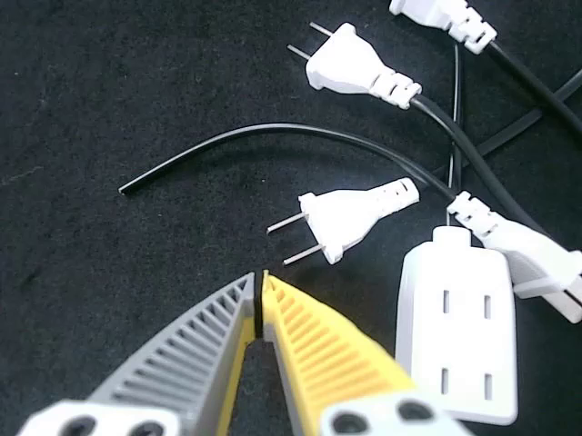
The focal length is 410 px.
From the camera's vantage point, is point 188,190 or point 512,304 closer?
point 512,304

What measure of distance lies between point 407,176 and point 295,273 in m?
0.05

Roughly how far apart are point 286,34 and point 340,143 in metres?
0.05

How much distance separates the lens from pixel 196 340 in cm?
9.4

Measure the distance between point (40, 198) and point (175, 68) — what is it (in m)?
0.07

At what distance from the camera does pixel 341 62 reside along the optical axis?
5.68 inches

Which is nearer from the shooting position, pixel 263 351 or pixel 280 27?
pixel 263 351

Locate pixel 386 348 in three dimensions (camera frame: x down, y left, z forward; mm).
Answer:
(45, -35, 139)

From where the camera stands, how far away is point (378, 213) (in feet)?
0.45

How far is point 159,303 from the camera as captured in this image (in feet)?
0.48

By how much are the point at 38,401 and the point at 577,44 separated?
0.23m

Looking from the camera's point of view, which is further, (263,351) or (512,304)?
(263,351)

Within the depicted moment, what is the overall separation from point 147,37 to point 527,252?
156mm

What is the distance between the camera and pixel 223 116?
157 millimetres

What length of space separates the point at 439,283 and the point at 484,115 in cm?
6.9

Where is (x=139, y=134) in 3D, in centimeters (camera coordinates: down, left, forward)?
(-3.0, 5.4, 15.8)

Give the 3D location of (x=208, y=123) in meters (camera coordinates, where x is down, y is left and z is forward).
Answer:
(-0.034, 0.028, 0.157)

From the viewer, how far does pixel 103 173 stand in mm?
157

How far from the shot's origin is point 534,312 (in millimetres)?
137

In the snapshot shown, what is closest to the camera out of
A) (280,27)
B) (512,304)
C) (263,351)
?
(512,304)

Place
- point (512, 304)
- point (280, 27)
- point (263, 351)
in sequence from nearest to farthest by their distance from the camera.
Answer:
point (512, 304) < point (263, 351) < point (280, 27)

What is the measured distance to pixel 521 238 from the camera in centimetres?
12.3

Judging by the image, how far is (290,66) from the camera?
159 mm
